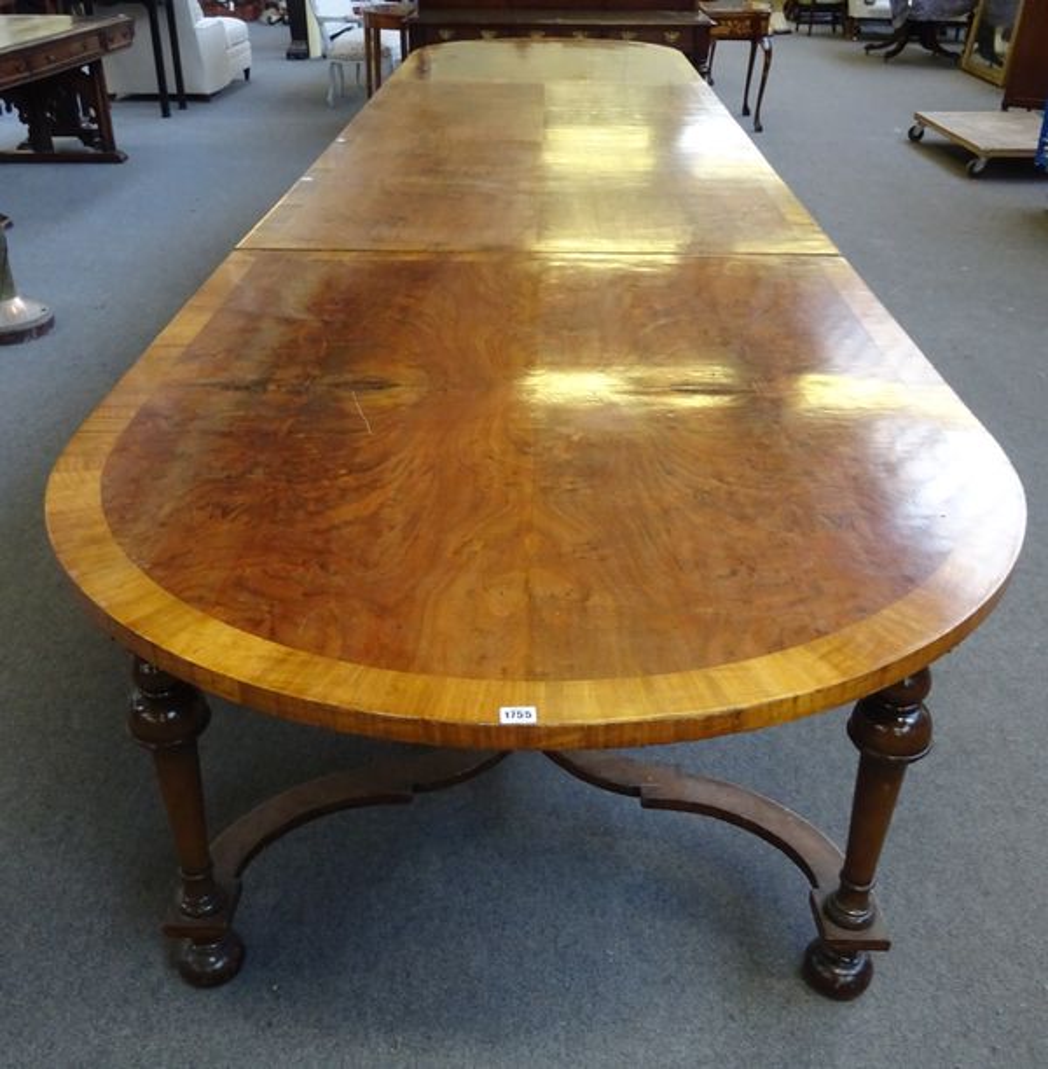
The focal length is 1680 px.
Along whichever side is longest, how long is the bulbous table foot near (210, 959)?
Options: 0.20 meters | 0.41 meters | 0.09 meters | 0.86 meters
=> 0.09 meters
